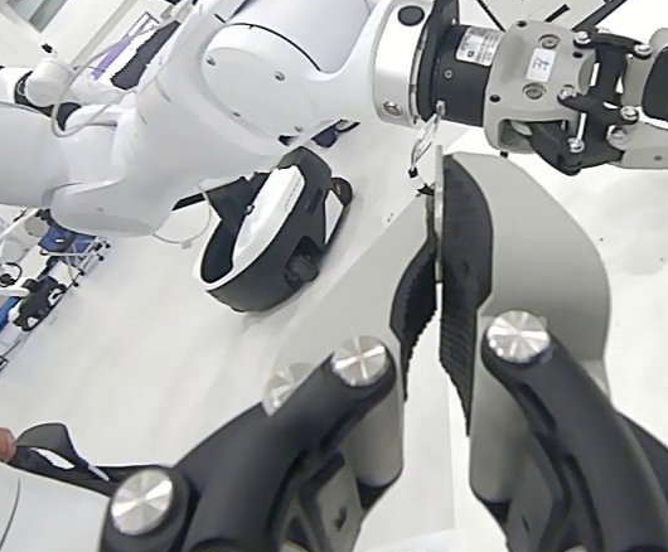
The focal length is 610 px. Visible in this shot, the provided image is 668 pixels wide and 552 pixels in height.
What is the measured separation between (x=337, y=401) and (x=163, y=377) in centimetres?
285.7

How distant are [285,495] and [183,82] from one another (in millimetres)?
347

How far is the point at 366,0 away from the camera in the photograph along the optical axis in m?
0.34

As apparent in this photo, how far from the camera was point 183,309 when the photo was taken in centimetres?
320.6

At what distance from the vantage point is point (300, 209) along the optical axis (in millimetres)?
2226

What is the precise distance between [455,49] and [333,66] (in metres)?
0.07

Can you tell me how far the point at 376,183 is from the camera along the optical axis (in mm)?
2389

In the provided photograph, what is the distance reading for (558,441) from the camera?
0.07 m

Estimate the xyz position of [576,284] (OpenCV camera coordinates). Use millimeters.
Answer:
(39, 1, 92)

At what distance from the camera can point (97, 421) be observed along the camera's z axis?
3.11 m

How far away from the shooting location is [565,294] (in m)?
0.09

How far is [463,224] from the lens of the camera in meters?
0.10

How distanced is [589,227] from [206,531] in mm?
370

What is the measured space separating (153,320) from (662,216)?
3.34 metres

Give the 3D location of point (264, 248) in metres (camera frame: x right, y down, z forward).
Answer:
(-0.217, -0.102, 2.211)

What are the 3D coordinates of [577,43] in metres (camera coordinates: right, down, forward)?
(0.135, -0.125, 0.302)

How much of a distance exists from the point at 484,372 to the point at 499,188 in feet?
0.12

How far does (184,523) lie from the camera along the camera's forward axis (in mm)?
78
